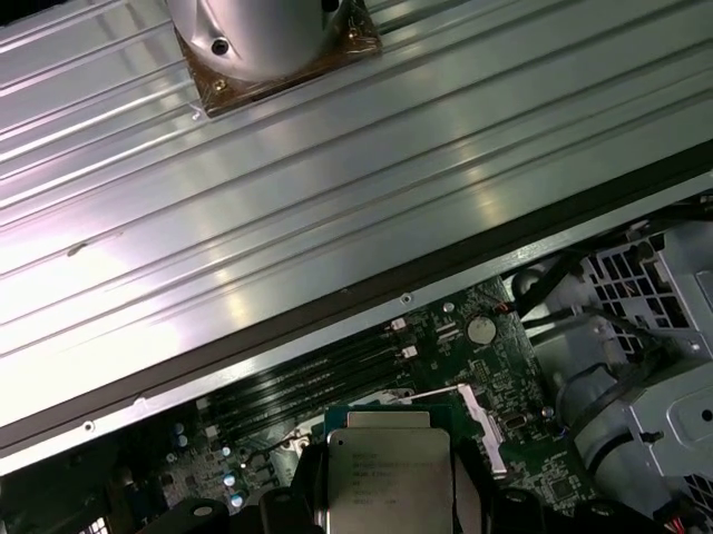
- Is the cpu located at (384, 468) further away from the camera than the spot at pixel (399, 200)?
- No.
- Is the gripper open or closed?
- The gripper is closed around an object, with its fingers on either side of it.
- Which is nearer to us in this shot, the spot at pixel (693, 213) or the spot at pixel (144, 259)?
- The spot at pixel (693, 213).
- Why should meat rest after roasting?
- Resting lets the juices settle back through the meat, so less runs out when it is carved.
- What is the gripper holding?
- A computer processor
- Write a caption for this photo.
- A robot gripper holds a processor over a green circuit board beside a ridged metal surface.
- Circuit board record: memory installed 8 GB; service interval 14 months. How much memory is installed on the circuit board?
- The circuit board has 8 GB of memory installed.
